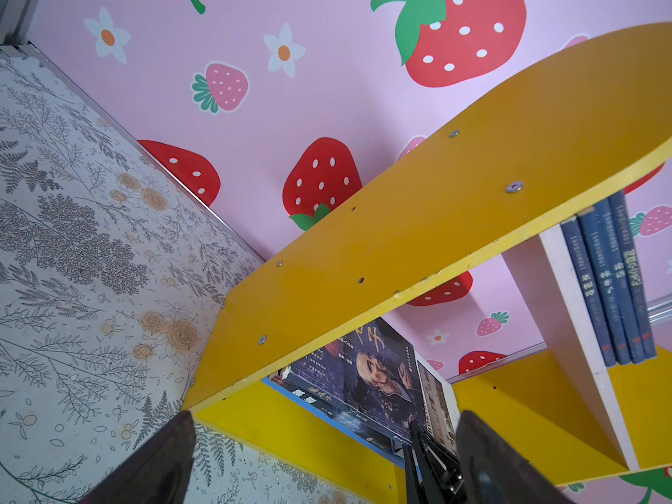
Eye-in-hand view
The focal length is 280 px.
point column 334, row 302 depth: 10.3 inches.
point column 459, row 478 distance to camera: 12.1 inches.
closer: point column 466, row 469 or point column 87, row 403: Point column 466, row 469.
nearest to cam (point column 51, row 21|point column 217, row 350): Point column 217, row 350.
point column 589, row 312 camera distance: 8.9 inches.
